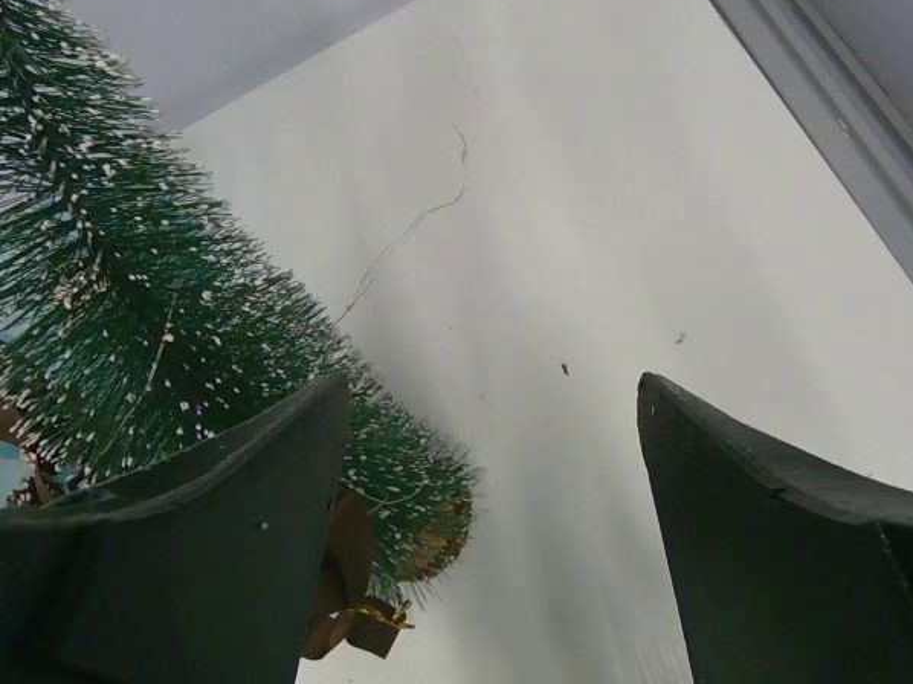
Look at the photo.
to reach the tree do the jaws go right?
no
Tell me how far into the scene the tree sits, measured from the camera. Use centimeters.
16.0 cm
